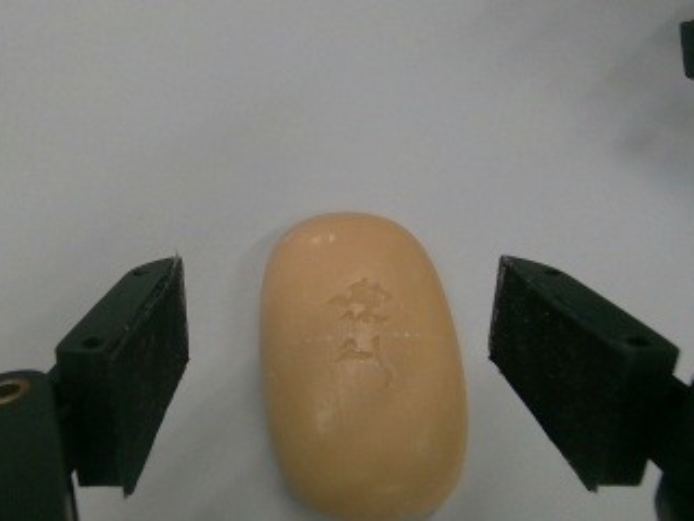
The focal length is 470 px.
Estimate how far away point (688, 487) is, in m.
0.06
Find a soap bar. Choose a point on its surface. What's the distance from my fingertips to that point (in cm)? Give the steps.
Where the fingertips would meet: at (330, 292), depth ≈ 11.4 cm
Soap bar: at (363, 367), depth ≈ 12.4 cm
Forward = object depth - fingertip depth = 12.4 - 11.4 = 1.0 cm
Right of the fingertips ≈ 1.0 cm
Down from the fingertips ≈ 2.1 cm
Distance = √(forward² + right² + down²) = √(1.0² + 1.0² + 2.1²) = 2.5 cm
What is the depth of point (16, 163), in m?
0.18
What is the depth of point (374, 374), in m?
0.12
